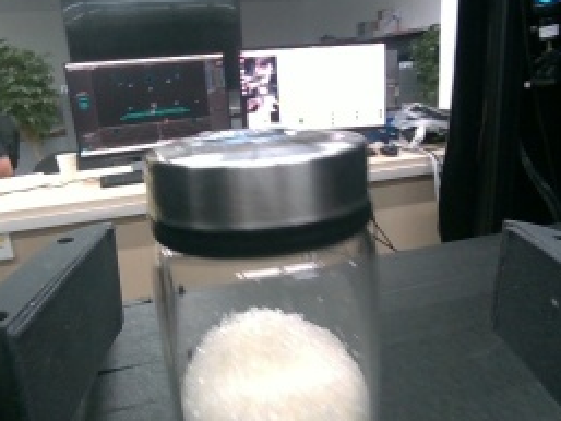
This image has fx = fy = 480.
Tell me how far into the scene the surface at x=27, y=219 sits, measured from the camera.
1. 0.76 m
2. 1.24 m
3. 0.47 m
2
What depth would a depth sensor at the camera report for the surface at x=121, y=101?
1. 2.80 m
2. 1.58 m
2
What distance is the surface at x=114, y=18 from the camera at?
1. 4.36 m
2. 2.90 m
1
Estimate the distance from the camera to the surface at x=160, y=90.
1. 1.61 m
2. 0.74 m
1
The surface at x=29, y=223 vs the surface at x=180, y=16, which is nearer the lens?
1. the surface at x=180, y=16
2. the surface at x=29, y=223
2
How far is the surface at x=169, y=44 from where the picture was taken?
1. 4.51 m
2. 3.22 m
1
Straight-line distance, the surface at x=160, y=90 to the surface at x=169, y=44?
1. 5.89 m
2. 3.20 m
2
